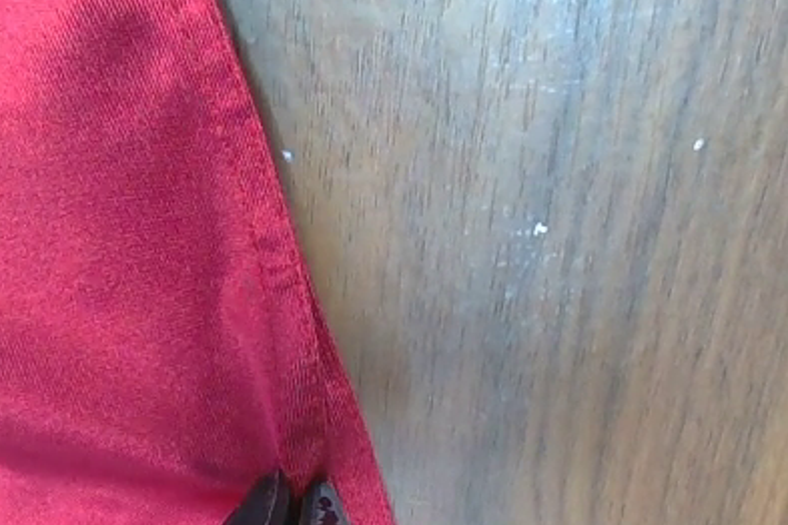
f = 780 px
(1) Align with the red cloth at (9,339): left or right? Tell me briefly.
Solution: left
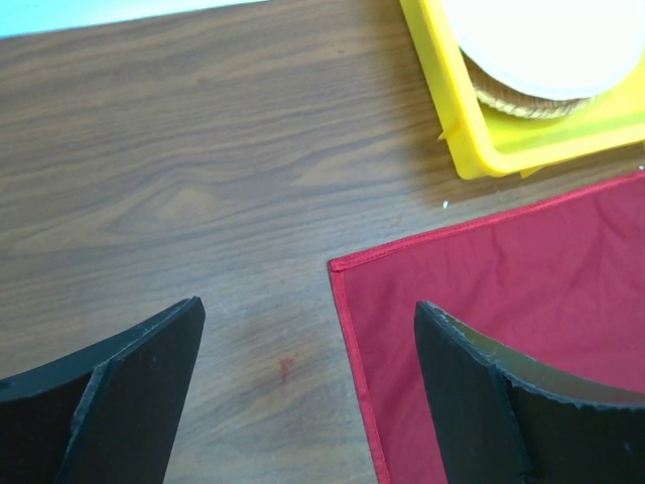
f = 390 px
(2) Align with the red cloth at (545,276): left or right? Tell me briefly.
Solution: right
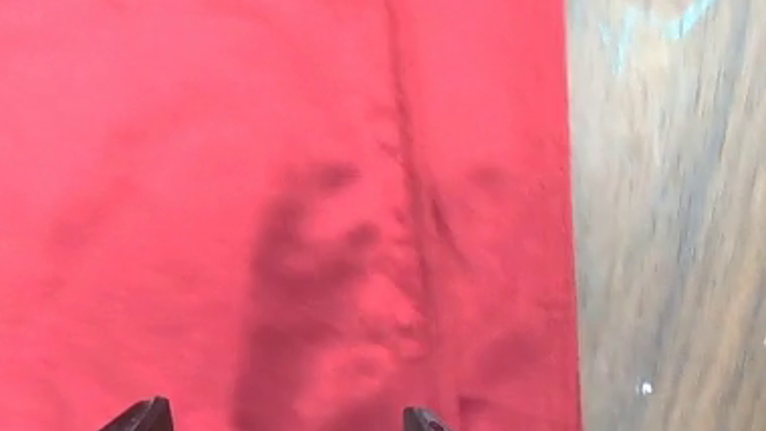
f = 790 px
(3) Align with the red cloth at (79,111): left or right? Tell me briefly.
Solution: left
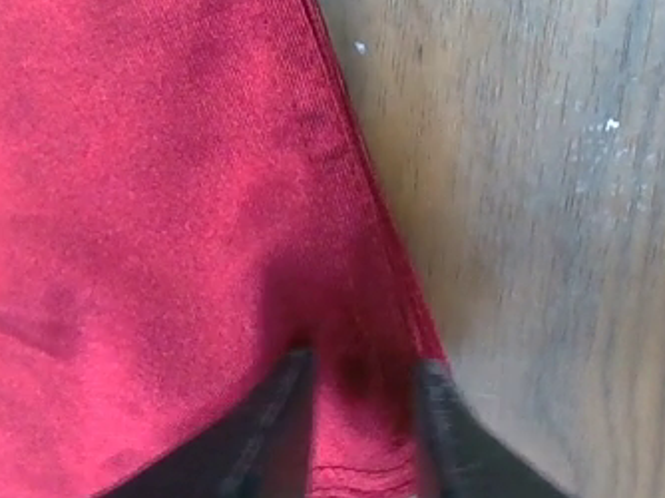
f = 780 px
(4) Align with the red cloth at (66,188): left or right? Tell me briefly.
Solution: left
